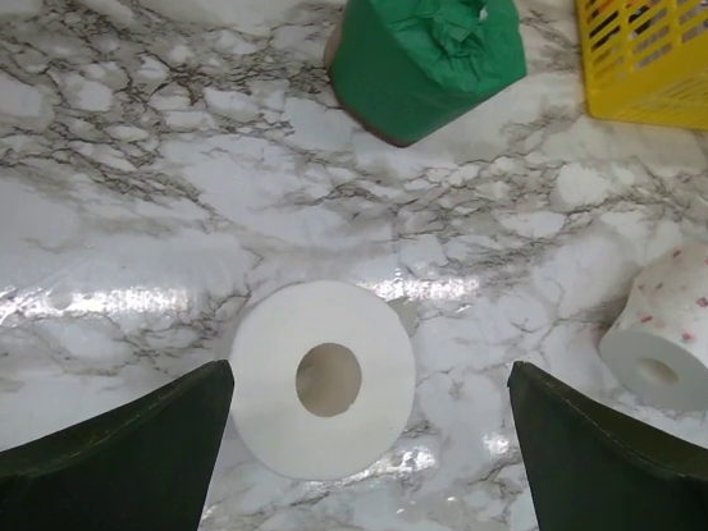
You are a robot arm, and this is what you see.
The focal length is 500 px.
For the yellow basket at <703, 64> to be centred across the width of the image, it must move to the left.
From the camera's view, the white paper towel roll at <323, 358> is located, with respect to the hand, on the left.
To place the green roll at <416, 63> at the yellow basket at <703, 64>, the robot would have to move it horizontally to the right in the image.
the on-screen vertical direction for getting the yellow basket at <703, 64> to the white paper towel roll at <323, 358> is down
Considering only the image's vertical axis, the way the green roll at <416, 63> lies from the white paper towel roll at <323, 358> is up.
